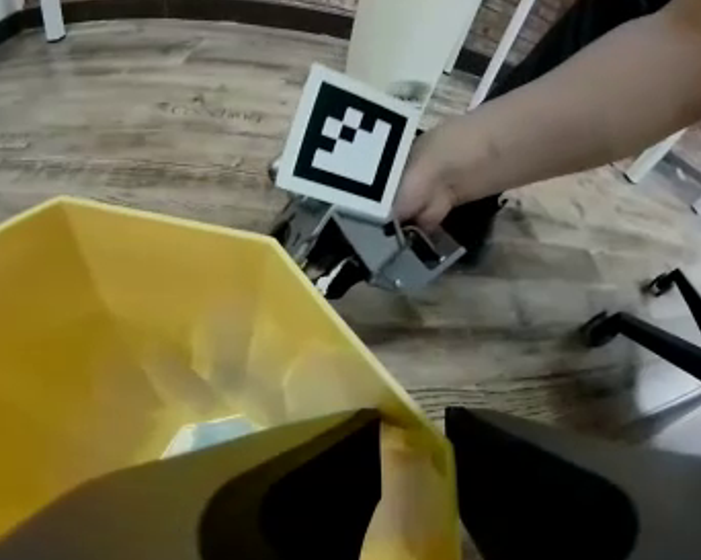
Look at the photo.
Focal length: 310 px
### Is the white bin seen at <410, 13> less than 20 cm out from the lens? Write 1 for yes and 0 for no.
0

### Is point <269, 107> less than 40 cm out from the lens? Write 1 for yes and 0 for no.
0

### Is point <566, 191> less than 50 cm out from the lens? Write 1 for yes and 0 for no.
0

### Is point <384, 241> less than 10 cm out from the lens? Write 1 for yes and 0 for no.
0

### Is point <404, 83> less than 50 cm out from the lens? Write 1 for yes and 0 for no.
0

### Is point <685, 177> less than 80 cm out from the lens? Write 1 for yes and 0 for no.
0

